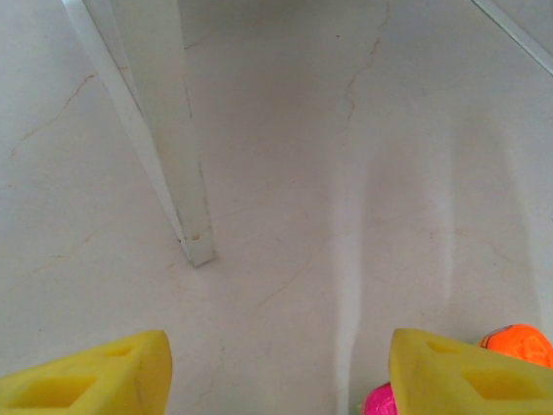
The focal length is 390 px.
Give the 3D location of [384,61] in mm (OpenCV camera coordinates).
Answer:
(73, -99, 260)

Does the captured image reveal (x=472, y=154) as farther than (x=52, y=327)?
Yes

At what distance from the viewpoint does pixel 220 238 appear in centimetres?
19.0

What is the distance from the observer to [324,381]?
0.166 meters

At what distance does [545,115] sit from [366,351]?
0.205 m

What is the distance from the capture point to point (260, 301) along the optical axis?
178mm

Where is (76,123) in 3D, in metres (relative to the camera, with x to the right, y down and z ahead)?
(-0.110, -0.046, 0.210)

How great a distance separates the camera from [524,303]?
0.192 metres

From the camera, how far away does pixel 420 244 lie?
0.201 meters

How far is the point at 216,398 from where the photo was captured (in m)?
0.158

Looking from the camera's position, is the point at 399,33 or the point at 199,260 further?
the point at 399,33

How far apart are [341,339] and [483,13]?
0.911 feet

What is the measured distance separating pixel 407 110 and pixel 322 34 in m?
0.081

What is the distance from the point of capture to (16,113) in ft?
0.684

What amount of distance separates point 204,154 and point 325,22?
140 mm

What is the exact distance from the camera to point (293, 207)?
202 millimetres

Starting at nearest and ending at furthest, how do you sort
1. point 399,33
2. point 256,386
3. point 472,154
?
point 256,386
point 472,154
point 399,33

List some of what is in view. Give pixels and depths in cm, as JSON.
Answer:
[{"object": "white shelf leg", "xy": [170, 148], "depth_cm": 10.0}]
